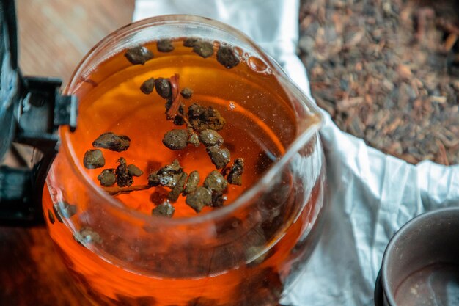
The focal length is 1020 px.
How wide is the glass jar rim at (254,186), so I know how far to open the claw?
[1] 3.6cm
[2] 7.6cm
2

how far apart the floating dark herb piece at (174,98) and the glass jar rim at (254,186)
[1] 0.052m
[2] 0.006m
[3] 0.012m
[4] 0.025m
1

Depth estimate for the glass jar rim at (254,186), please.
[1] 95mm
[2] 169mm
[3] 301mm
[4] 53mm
3

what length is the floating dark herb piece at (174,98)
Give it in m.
0.015m

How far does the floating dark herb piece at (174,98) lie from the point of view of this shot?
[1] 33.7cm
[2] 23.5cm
1

